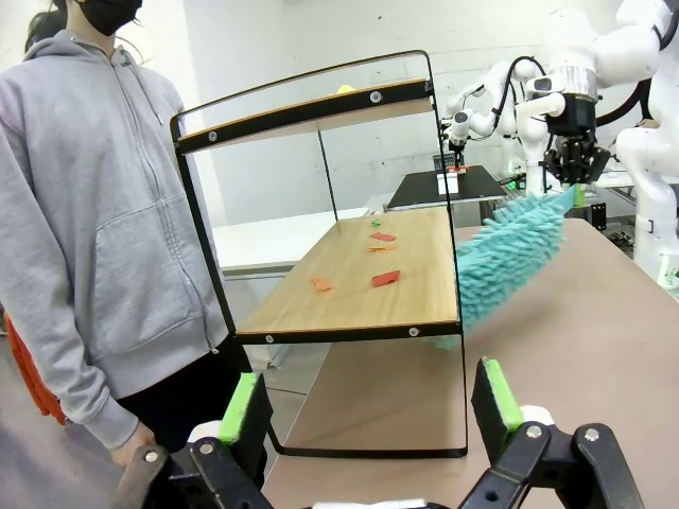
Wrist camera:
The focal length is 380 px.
Question: Guess how far the spot at pixel x=324, y=51 is from the lens.
Answer: Around 10.3 feet.

Question: Guess how far the spot at pixel x=114, y=119 is from the lens.
Answer: Around 1.6 feet.

Question: Guess how far the spot at pixel x=245, y=203 is from the lens.
Answer: Around 6.9 feet.

Question: Guess how far the spot at pixel x=273, y=15 is from the lens.
Answer: Around 9.0 feet.

Question: Guess how far the spot at pixel x=432, y=190 is from the lens.
Answer: Around 6.8 feet.

